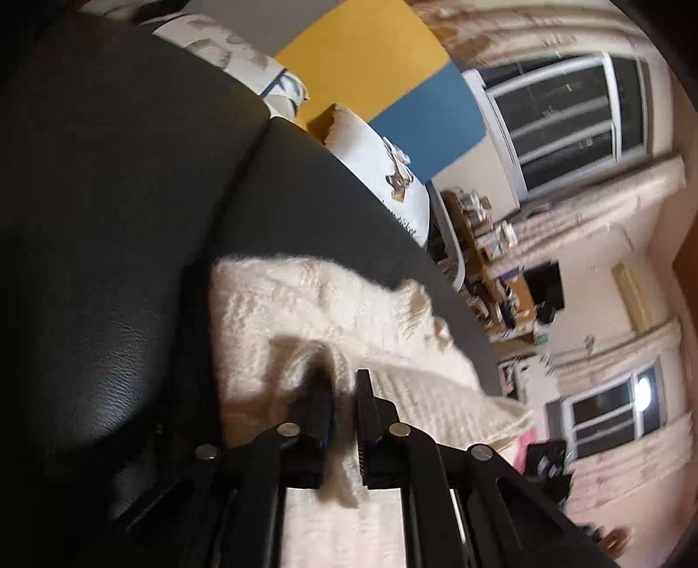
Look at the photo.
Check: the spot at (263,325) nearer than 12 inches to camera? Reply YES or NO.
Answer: YES
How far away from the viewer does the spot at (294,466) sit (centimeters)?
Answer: ~6.7 centimeters
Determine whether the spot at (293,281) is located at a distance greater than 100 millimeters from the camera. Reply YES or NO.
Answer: YES
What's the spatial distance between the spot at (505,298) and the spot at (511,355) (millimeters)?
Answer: ~1335 millimeters
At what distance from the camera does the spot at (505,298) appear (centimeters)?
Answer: ~166.5 centimeters
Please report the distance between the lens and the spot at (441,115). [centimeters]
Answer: ~74.5 centimeters
